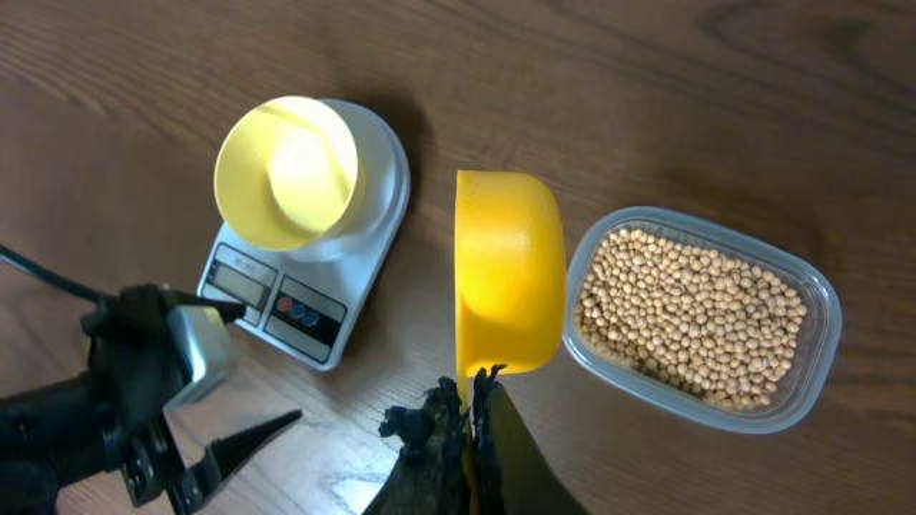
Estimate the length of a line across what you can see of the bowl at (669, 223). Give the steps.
Physical span ≈ 12.2 cm
Opposite edges: (664, 408), (733, 230)
Apparent span = √((733 − 664)² + (408 − 230)²) = 191 px
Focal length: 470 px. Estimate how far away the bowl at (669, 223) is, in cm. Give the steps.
Distance from the camera = focal length × physical span / apparent span = 470 × 12.2 / 191 = 30.0 cm
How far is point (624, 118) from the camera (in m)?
0.39
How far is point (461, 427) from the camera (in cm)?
7.9
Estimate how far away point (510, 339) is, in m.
0.10
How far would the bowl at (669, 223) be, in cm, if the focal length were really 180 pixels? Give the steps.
Distance from the camera = focal length × physical span / apparent span = 180 × 12.2 / 191 = 11.5 cm
